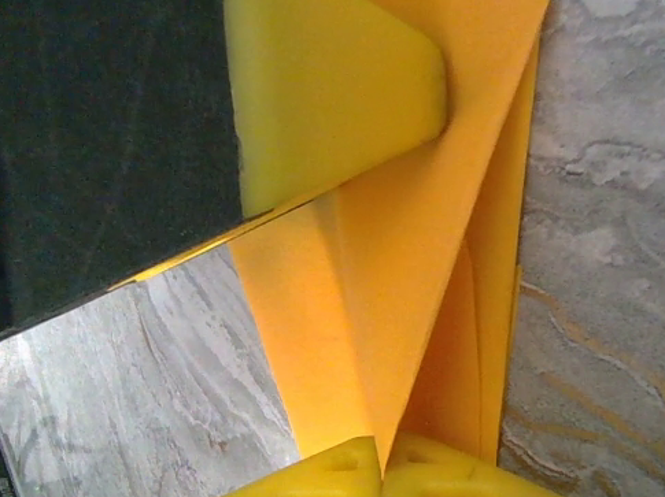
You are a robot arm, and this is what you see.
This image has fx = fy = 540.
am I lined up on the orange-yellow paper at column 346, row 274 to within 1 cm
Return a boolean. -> False
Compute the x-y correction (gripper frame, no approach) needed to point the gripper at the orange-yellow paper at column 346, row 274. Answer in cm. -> 0.7 left, 2.3 up
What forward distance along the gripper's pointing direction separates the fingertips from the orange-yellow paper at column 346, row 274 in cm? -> 2.7
